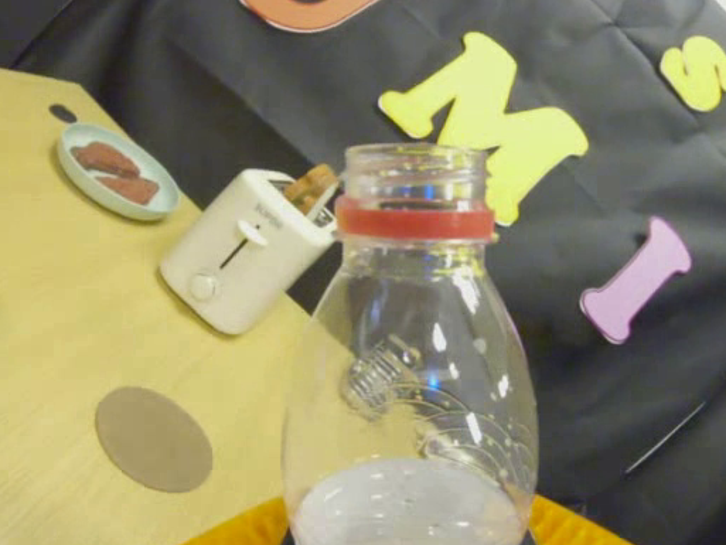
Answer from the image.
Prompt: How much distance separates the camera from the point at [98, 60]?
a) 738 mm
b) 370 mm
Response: a

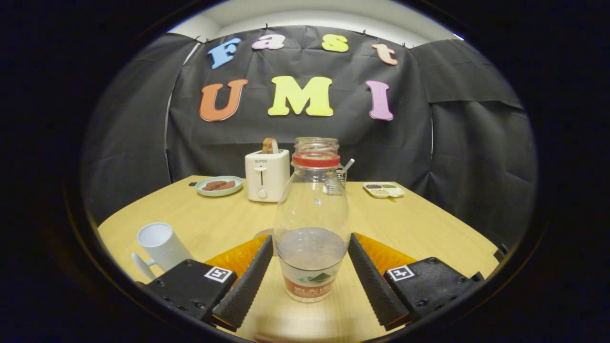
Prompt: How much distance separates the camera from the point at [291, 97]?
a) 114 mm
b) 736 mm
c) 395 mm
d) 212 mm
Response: b

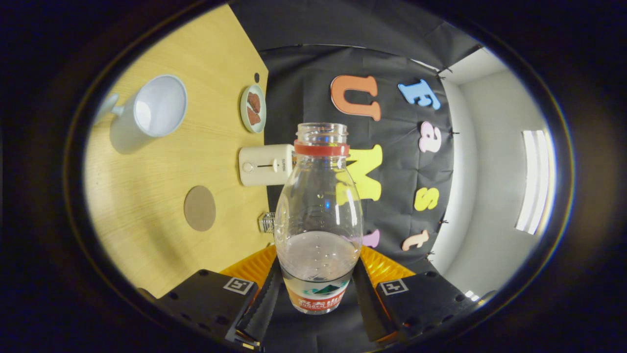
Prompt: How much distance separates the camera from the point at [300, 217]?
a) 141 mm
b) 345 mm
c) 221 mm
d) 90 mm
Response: d

